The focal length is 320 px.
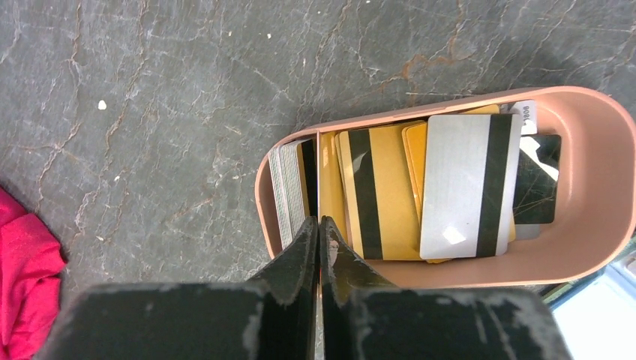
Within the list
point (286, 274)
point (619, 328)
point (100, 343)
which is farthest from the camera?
point (619, 328)

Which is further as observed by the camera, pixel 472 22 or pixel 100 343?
pixel 472 22

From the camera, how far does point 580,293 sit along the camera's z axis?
204 millimetres

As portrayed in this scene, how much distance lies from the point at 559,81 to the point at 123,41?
0.902 feet

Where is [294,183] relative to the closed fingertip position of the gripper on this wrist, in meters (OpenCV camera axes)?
(-0.014, -0.017, 0.033)

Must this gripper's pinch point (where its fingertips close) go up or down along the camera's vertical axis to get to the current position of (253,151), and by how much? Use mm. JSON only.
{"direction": "up", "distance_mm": 39}

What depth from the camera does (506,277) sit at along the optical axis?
178mm

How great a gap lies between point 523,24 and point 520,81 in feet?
0.10

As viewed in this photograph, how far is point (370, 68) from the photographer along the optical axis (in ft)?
0.65

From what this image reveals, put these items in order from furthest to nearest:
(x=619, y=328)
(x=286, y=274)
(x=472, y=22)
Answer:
(x=619, y=328) > (x=472, y=22) > (x=286, y=274)

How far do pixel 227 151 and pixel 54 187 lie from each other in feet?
0.52

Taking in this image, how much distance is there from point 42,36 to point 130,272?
18.9 cm

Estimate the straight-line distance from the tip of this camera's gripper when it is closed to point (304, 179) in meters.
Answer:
0.04

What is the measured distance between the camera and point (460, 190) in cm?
18.5

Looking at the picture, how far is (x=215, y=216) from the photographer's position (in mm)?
244

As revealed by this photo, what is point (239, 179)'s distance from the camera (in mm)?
232

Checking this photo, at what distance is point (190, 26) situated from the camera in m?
0.21

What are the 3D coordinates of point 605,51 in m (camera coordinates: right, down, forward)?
(0.153, -0.070, 0.174)

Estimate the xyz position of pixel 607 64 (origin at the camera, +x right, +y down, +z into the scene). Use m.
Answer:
(0.155, -0.064, 0.175)

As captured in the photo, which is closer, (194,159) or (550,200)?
(550,200)

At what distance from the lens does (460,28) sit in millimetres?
183

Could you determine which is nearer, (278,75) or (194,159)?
(278,75)

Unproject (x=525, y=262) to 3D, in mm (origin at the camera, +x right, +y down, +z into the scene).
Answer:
(116, 47, 185)

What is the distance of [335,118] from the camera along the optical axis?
20.9cm

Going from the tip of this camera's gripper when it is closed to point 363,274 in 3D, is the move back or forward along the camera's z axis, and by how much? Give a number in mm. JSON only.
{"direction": "back", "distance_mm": 69}

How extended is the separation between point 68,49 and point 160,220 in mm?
138

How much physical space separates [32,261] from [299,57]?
27.3cm
